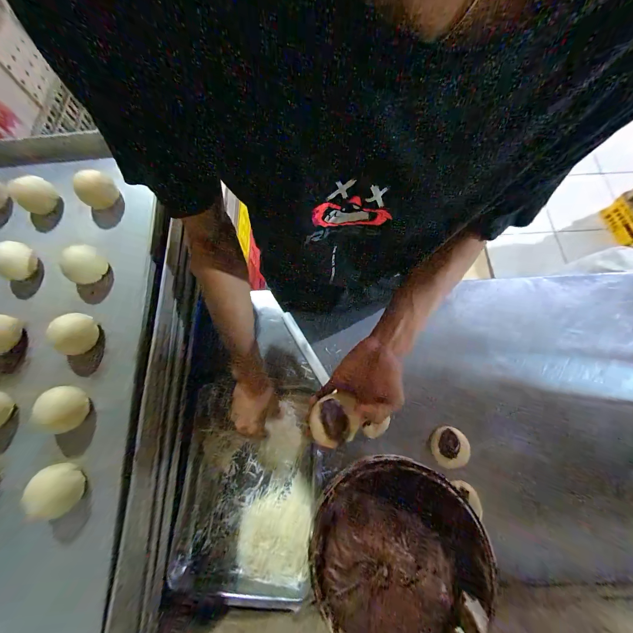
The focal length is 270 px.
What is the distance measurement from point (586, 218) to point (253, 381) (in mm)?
2233

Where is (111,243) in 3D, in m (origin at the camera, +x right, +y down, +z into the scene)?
(-0.309, -0.111, 0.409)

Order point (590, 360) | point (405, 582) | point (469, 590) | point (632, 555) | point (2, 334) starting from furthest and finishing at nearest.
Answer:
point (590, 360)
point (632, 555)
point (2, 334)
point (469, 590)
point (405, 582)

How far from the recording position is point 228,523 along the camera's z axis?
489 mm

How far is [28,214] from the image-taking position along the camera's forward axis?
434 mm

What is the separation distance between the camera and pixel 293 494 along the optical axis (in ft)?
1.643

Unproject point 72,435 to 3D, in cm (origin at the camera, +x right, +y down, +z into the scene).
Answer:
(-30.8, 15.0, 34.4)

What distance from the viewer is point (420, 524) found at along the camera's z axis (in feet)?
1.129

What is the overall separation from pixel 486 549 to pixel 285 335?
1.496 feet

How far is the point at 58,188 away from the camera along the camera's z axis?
440mm

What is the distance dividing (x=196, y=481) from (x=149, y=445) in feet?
0.621

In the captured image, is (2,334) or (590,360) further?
(590,360)

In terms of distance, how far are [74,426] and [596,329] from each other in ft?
3.111

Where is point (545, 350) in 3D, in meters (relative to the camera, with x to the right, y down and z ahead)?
(0.487, 0.073, 0.578)

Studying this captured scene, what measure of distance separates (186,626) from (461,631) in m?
0.400

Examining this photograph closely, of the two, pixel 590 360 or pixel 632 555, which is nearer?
pixel 632 555

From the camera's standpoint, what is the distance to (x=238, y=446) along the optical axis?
53.2 centimetres

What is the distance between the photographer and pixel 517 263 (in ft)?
5.800

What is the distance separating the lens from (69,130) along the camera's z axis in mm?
772

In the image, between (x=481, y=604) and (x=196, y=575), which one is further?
(x=196, y=575)

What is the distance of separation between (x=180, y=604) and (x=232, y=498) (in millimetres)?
158

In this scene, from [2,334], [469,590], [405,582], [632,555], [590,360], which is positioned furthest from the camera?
[590,360]

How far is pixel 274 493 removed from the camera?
0.504m
